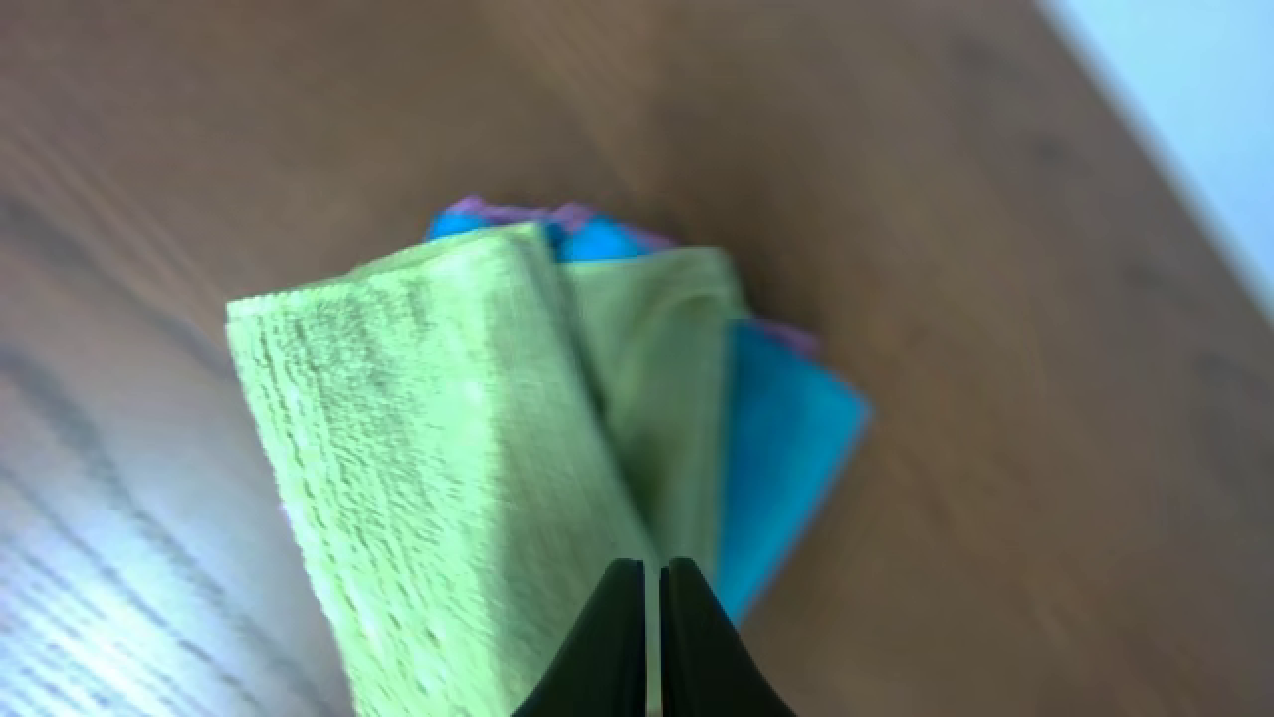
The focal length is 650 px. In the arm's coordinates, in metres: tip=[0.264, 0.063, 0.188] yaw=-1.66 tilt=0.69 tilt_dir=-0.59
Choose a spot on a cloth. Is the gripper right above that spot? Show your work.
Cloth: pixel (498, 439)
Where the gripper would land: (517, 523)
Error right in the image ≈ -0.006 m
Error up in the image ≈ 0.023 m
Image right, in the arm's axes = (cos(yaw), sin(yaw)) = (cos(-1.66), sin(-1.66)) = (-0.089, -0.996)
Image up, in the arm's axes = (-sin(yaw), cos(yaw)) = (0.996, -0.089)
Move = error right × image right + error up × image up = -0.006 × (-0.089, -0.996) + 0.023 × (0.996, -0.089) = (0.023, 0.004) m
Goal = tip + move = (0.264, 0.063) + (0.023, 0.004) = (0.287, 0.067) m
Length of the move = √(0.023² + 0.004²) = 0.023 m
Lined up (within 0.02 m)? 0.023 ≥ 0.02, so no
